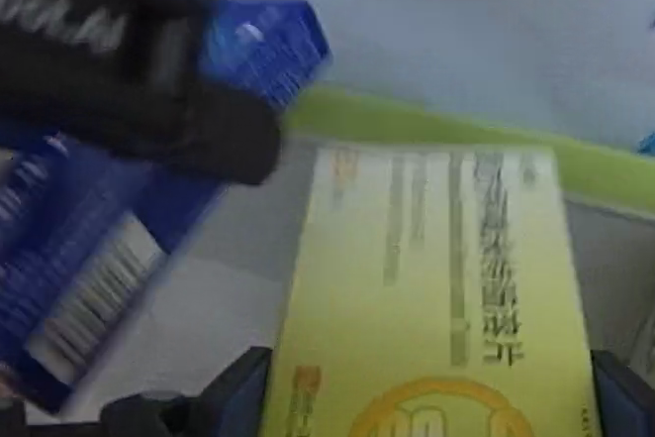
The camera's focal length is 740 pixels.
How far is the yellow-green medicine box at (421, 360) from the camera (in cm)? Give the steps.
Physical span ≈ 5.8 cm
Edge pixels: (271, 361), (590, 359)
Apparent span = √((590 − 271)² + (361 − 359)²) = 319 px
Distance from the camera = focal length × physical span ÷ apparent span = 740 × 5.8 ÷ 319 = 13.5 cm
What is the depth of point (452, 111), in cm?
22.1
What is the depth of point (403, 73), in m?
0.218
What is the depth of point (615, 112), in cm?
20.8
